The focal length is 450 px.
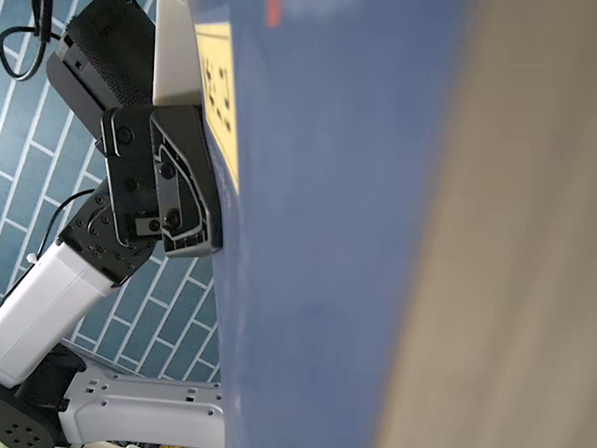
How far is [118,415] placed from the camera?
0.390m

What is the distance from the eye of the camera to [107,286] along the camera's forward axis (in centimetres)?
32.7

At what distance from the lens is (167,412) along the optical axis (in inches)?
15.58

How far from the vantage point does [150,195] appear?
20.7 cm

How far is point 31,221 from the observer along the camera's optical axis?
2.213 ft

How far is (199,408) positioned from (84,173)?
41.7 cm

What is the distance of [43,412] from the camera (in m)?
0.377

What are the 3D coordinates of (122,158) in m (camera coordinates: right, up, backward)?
(-0.078, 0.026, -0.199)

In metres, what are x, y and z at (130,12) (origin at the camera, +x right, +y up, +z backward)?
(-0.092, 0.105, -0.256)

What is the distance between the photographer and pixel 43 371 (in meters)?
0.383

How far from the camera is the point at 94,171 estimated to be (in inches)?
26.24

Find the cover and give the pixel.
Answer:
[309, 292]
